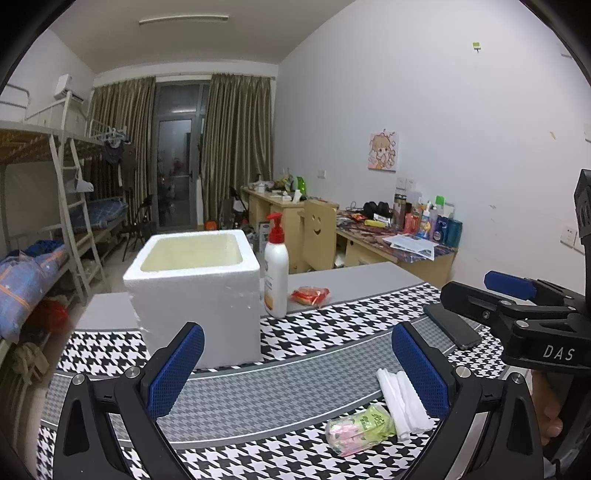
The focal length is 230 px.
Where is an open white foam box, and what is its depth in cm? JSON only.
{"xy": [196, 284], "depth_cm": 24.4}
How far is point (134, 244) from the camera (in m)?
2.597
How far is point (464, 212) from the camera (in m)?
1.003
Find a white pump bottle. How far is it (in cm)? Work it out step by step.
Position in the image: (276, 273)
Edge pixels: (265, 265), (288, 265)
Size in pixels = 288 - 265 = 23 px
True size ≈ 4.2 cm
Distance = focal length * true size / size in pixels = 230 * 4.2 / 23 = 42.0 cm
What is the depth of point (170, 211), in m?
3.440
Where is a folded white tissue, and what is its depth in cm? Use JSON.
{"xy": [403, 403], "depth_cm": 23.3}
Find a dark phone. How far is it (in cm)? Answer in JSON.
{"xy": [453, 327], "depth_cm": 38.8}
